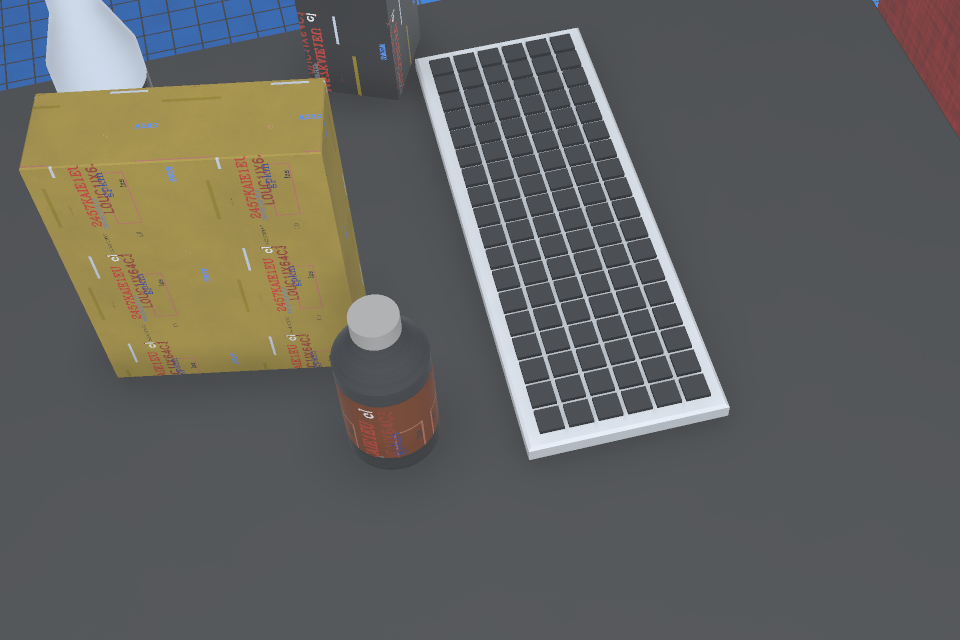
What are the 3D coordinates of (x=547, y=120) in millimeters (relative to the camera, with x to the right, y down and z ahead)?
(49, -146, 998)

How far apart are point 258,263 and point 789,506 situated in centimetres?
35.2

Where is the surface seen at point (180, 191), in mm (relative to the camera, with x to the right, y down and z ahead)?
(-166, -71, 753)

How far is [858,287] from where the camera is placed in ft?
3.016

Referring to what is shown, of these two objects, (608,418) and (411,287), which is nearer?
(608,418)

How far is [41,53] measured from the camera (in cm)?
200.0

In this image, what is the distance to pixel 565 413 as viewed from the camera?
0.853 m

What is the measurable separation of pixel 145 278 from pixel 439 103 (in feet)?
0.973

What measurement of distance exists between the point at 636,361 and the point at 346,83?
33.1cm

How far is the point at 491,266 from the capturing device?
92.2 centimetres

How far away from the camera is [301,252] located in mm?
801

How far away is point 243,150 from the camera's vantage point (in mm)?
735

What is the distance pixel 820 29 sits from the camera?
1.064m

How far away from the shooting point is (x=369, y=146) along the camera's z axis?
1014mm

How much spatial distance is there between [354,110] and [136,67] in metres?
0.198

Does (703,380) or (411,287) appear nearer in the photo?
(703,380)

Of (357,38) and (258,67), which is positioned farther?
(258,67)

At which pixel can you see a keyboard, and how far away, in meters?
(565, 247), 0.929 meters
